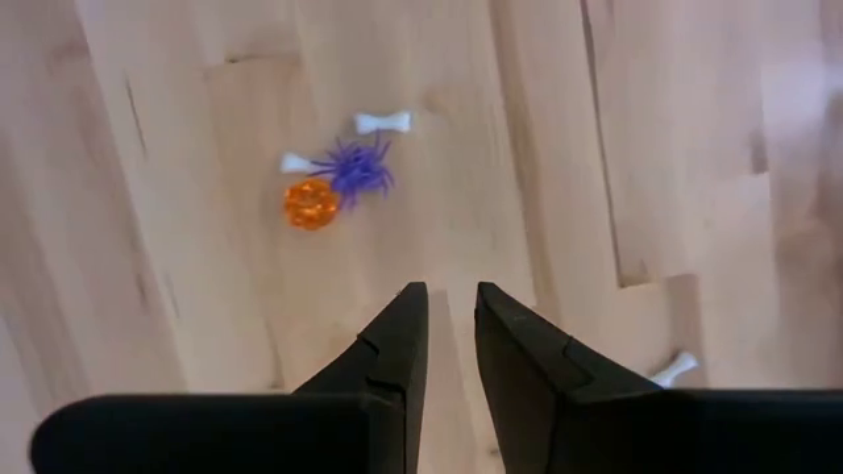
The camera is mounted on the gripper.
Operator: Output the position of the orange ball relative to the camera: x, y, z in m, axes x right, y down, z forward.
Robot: [-0.047, -0.015, 0.191]
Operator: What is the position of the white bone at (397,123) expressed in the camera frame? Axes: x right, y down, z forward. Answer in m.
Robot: [-0.009, -0.051, 0.196]
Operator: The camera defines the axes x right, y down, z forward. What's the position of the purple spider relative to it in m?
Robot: [-0.028, -0.029, 0.195]
